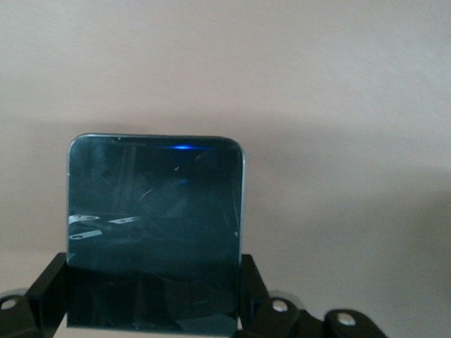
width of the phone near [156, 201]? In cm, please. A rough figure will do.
8 centimetres
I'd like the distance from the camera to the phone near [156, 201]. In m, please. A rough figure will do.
0.15 metres
